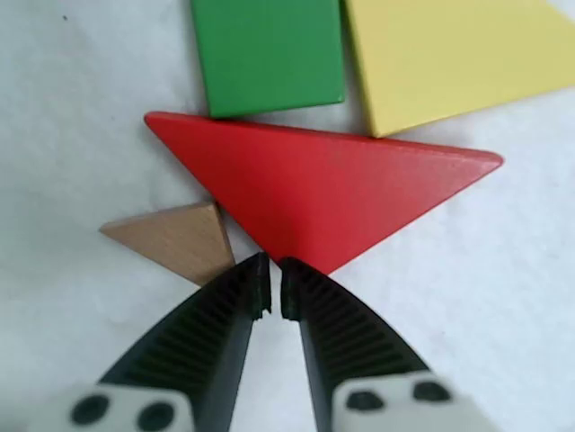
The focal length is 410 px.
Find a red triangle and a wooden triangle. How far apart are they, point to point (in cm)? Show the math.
Red triangle: at (332, 193), depth ≈ 10.7 cm
Wooden triangle: at (180, 238), depth ≈ 11.4 cm
Difference across the image ≈ 4.4 cm
Depth difference = 11.4 − 10.7 = 0.7 cm
Distance = √(difference across the image² + depth difference²) = √(4.4² + 0.7²) = 4.5 cm
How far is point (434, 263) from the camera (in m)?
0.13
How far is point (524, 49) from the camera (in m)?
0.09
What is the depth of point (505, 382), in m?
0.14
